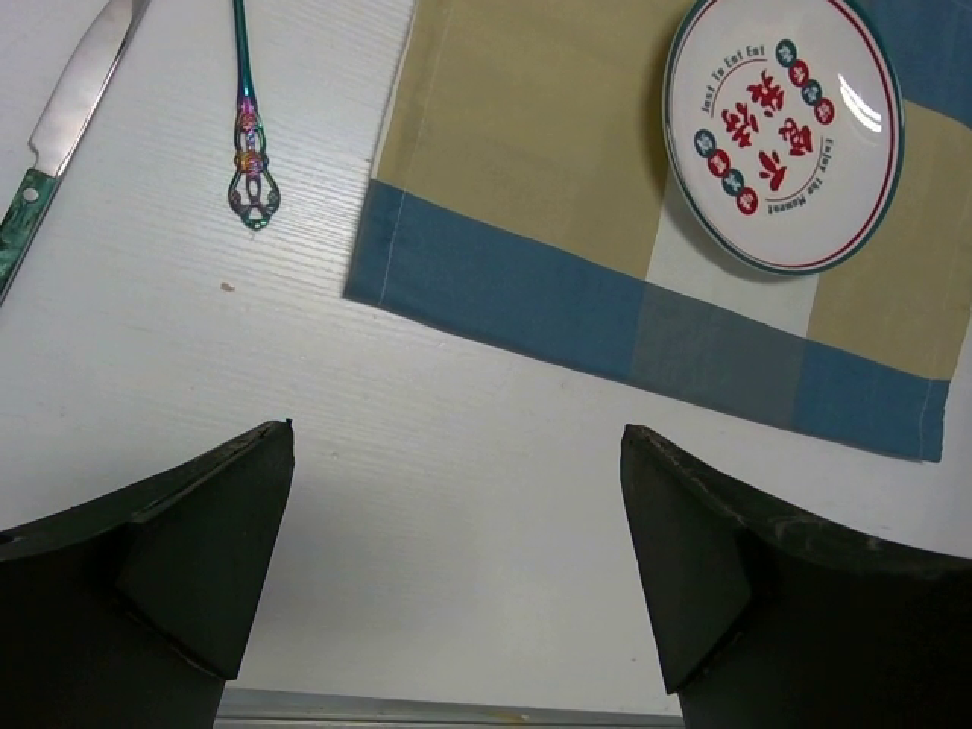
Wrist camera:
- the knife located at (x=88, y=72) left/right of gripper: Left
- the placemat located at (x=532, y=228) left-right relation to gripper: Right
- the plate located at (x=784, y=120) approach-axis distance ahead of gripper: 0.310 metres
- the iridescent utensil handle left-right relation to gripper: Left
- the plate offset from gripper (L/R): 0.216 metres to the right
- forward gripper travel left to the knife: 0.208 metres
